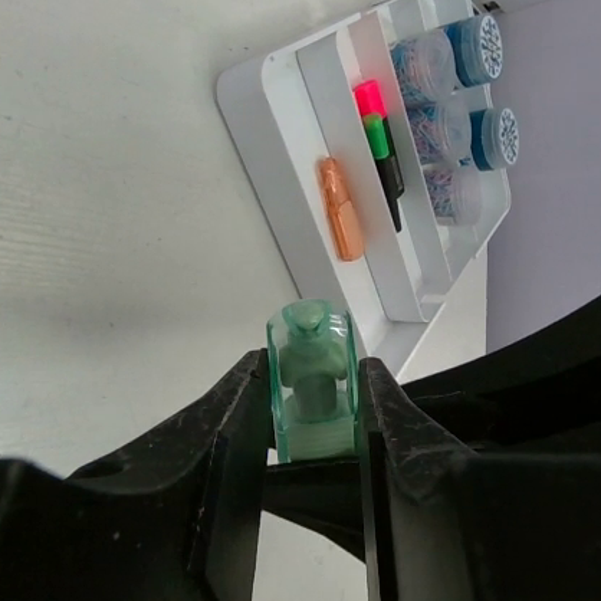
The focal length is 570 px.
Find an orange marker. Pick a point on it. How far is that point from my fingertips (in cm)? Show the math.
Where the fingertips would meet: pixel (315, 368), depth ≈ 14.9 cm
Orange marker: pixel (341, 213), depth ≈ 45.5 cm
Ahead = object depth - fingertip depth = 45.5 - 14.9 = 30.6 cm
Right of the fingertips ≈ 1.0 cm
Down from the fingertips ≈ -9.0 cm
Distance = sqrt(ahead^2 + right^2 + down^2) = sqrt(30.6^2 + 1.0^2 + (-9.0)^2) = 31.9 cm
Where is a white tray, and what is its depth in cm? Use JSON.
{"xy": [286, 105], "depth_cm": 41.7}
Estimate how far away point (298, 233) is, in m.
0.397
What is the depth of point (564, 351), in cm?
16.5
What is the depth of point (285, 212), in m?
0.391
